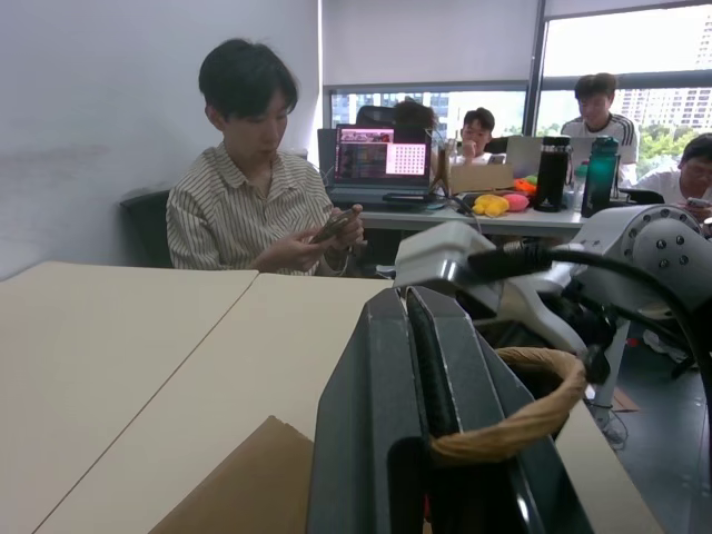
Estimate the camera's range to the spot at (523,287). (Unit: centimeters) Close to 22.3 centimeters.
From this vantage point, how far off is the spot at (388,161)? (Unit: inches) About 59.3 inches from the camera.
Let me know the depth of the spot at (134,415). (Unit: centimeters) Depth: 42.1 centimeters.
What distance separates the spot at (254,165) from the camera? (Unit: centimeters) It's 101.0 centimeters away.
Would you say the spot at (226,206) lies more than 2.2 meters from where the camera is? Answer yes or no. No
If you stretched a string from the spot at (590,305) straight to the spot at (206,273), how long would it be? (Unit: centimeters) I get 70.9 centimeters.
